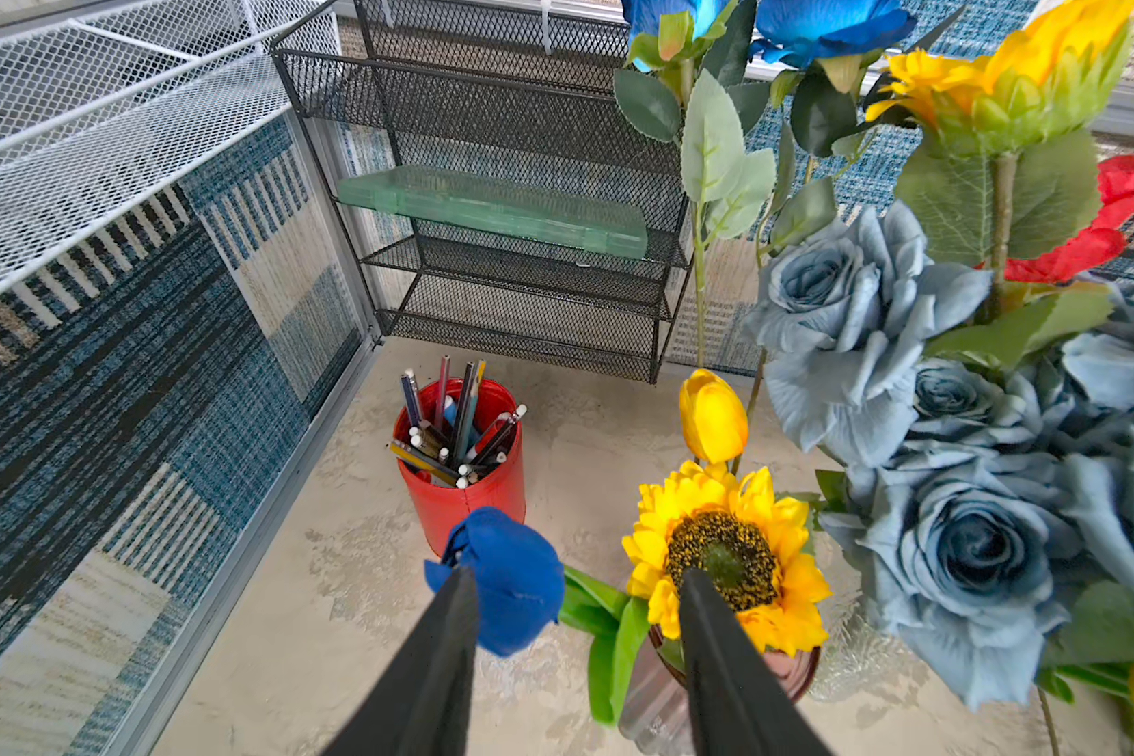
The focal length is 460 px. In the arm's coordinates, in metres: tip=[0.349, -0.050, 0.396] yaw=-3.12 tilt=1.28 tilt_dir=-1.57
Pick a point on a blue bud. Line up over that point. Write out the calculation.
Blue bud: at (508, 577)
Going straight down, the gripper lands: below the image
Offset right in the image ≈ -0.021 m
Offset up in the image ≈ 0.014 m
Image right, in the arm's axes = (cos(yaw), sin(yaw)) = (cos(-3.12), sin(-3.12)) = (-1.000, -0.022)
Image up, in the arm's axes = (-sin(yaw), cos(yaw)) = (0.022, -1.000)
Move = offset right × image right + offset up × image up = -0.021 × (-1.000, -0.022) + 0.014 × (0.022, -1.000) = (0.021, -0.014) m
New position = tip + move = (0.349, -0.050) + (0.021, -0.014) = (0.370, -0.064) m
Distance to move = √(0.021² + (-0.014)²) = 0.025 m
Lined up to begin with (within 0.02 m)? 0.025 ≥ 0.02, so no
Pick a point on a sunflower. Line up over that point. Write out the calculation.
Sunflower: at (727, 554)
Going straight down, the gripper lands: below the image
Offset right in the image ≈ 0.075 m
Offset up in the image ≈ 0.056 m
Image right, in the arm's axes = (cos(yaw), sin(yaw)) = (cos(-3.12), sin(-3.12)) = (-1.000, -0.022)
Image up, in the arm's axes = (-sin(yaw), cos(yaw)) = (0.022, -1.000)
Move = offset right × image right + offset up × image up = 0.075 × (-1.000, -0.022) + 0.056 × (0.022, -1.000) = (-0.074, -0.058) m
New position = tip + move = (0.349, -0.050) + (-0.074, -0.058) = (0.275, -0.108) m
Distance to move = √((-0.074)² + (-0.058)²) = 0.094 m
Lined up to begin with (within 0.02 m)? 0.094 ≥ 0.02, so no
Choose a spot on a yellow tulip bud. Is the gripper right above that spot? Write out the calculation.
Yellow tulip bud: at (713, 415)
Going straight down, the gripper lands: below the image
Offset right in the image ≈ 0.066 m
Offset up in the image ≈ 0.104 m
Image right, in the arm's axes = (cos(yaw), sin(yaw)) = (cos(-3.12), sin(-3.12)) = (-1.000, -0.022)
Image up, in the arm's axes = (-sin(yaw), cos(yaw)) = (0.022, -1.000)
Move = offset right × image right + offset up × image up = 0.066 × (-1.000, -0.022) + 0.104 × (0.022, -1.000) = (-0.064, -0.105) m
New position = tip + move = (0.349, -0.050) + (-0.064, -0.105) = (0.285, -0.155) m
Distance to move = √((-0.064)² + (-0.105)²) = 0.123 m
Lined up (within 0.02 m)? 0.123 ≥ 0.02, so no
